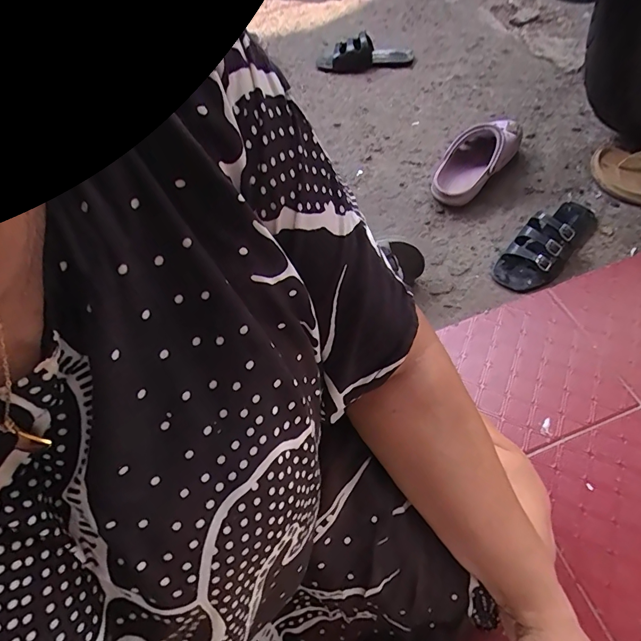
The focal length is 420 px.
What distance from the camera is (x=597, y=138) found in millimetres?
764

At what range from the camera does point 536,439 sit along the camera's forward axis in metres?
0.53

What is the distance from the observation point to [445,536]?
12.89 inches

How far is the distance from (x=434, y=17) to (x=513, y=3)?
184 mm

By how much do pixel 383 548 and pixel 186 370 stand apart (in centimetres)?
24.1

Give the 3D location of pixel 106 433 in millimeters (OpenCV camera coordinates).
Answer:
(-90, 48, 174)

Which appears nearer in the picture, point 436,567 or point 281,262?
point 281,262

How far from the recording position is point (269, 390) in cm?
20.3

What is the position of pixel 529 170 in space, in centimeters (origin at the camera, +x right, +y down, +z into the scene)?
(39.9, -28.5, 80.1)

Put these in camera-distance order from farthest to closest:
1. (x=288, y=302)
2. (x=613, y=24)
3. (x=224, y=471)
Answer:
1. (x=613, y=24)
2. (x=288, y=302)
3. (x=224, y=471)

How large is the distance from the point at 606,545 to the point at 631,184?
60.9 cm

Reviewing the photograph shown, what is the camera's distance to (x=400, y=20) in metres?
1.03

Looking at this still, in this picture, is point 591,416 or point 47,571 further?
point 591,416

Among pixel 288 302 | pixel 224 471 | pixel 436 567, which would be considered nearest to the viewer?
pixel 224 471

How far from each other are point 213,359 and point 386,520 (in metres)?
0.23

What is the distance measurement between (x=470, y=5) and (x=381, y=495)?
3.925 feet

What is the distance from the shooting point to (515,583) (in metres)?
0.30

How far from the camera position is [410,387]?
306mm

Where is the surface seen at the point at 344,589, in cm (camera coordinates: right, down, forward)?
(1.9, 22.0, 33.8)

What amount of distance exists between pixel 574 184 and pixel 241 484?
807 mm

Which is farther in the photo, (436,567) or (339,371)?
(436,567)

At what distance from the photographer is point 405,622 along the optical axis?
36.0 cm

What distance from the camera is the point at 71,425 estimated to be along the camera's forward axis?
0.602 feet
